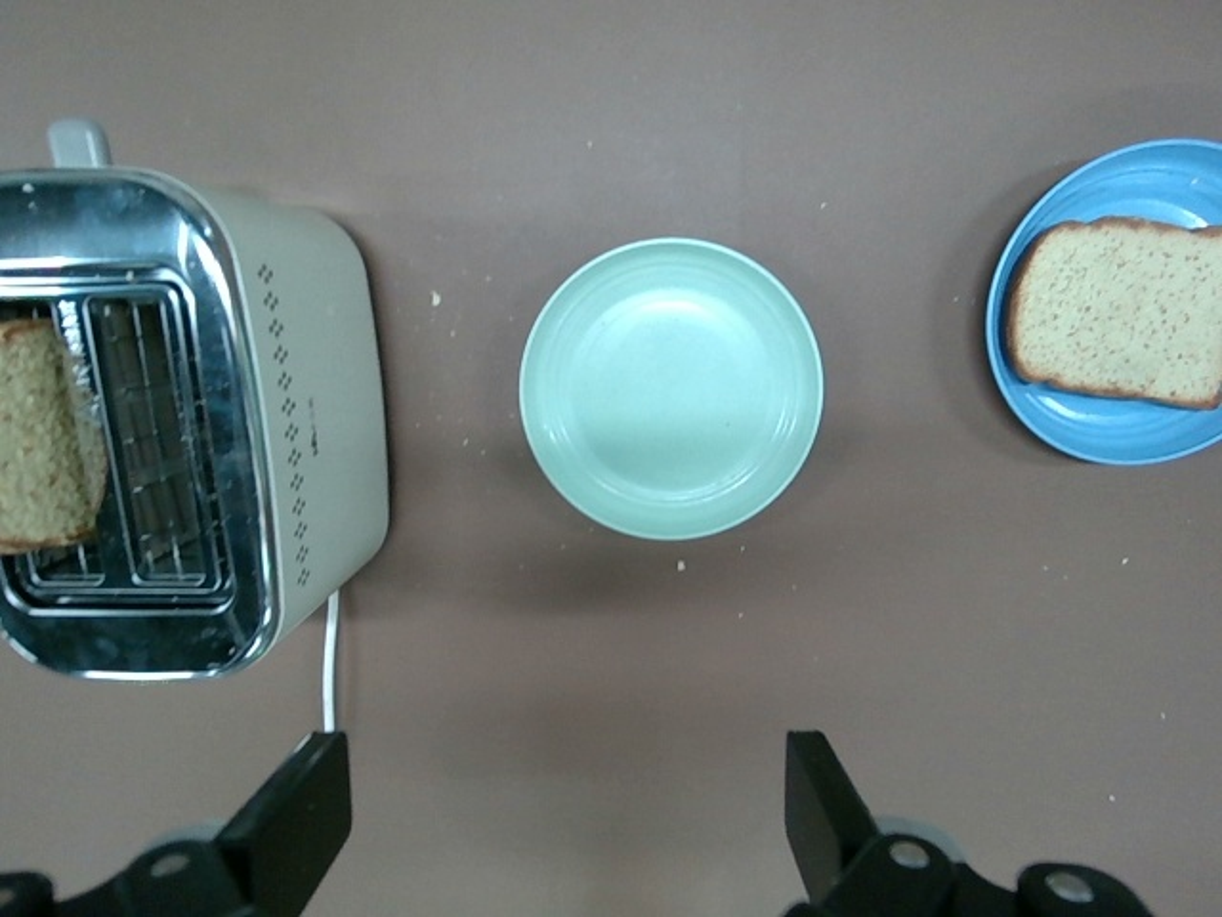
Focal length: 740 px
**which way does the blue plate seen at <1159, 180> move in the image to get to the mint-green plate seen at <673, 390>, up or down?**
Down.

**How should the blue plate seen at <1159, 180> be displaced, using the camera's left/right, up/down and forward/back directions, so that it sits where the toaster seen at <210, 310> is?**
Left by 51.7 centimetres, then down by 10.5 centimetres, then back by 11.9 centimetres.

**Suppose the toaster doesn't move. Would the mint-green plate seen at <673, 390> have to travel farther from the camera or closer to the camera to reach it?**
Closer.

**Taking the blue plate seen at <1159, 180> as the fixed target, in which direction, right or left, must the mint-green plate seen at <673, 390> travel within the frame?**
Right.

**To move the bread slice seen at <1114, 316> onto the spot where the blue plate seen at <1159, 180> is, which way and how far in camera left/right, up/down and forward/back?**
Right by 2.3 centimetres, then up by 8.2 centimetres, then back by 0.7 centimetres.

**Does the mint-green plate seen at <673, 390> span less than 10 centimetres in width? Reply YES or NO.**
NO.

